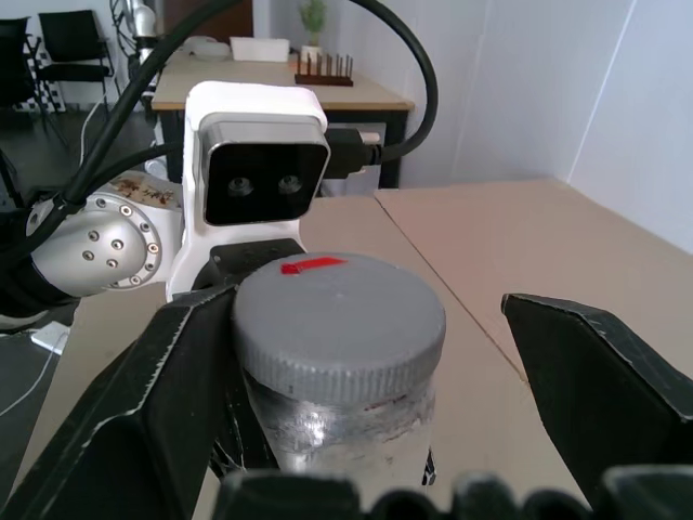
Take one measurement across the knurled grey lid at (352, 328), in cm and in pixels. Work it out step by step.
Physical size ≈ 4.3 cm
Edges: (235, 328), (444, 328)
Size in the image = 444 − 235 = 209 px
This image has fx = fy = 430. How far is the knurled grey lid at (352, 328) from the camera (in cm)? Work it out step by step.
Distance = focal length × physical size ÷ size in the image = 430 × 4.3 ÷ 209 = 8.8 cm
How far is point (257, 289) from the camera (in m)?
0.098
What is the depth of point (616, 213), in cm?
72.6
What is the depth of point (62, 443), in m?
0.055
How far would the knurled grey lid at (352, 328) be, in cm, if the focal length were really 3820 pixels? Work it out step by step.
Distance = focal length × physical size ÷ size in the image = 3820 × 4.3 ÷ 209 = 78.6 cm
